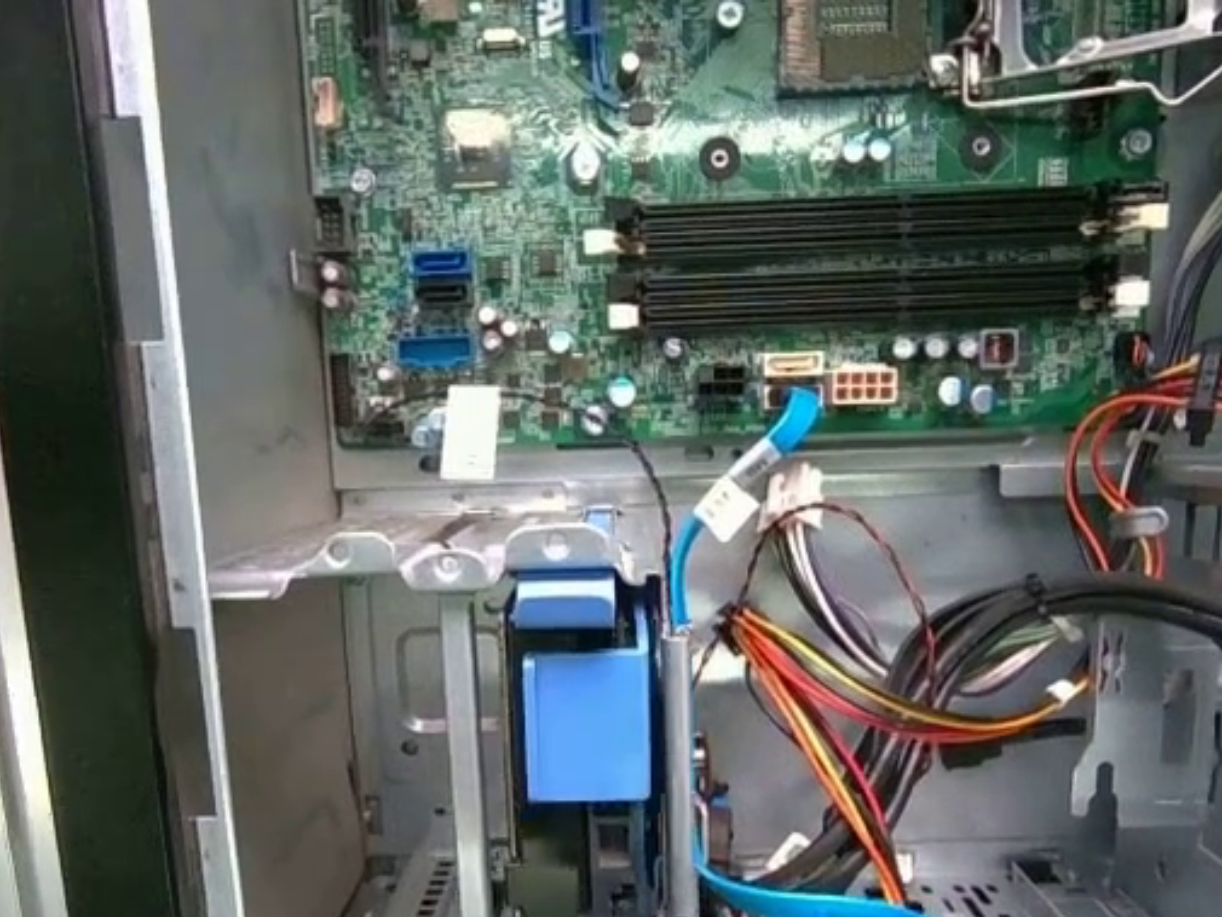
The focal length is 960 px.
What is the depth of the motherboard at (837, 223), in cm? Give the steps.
True size ≈ 23.5 cm
Edge pixels: (315, 223), (1157, 223)
Size in pixels = 1157 - 315 = 842 px
Depth = focal length · true size / size in pixels = 960 · 23.5 / 842 = 26.8 cm
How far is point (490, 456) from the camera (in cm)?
23.3
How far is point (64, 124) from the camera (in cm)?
13.3
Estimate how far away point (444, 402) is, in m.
0.291
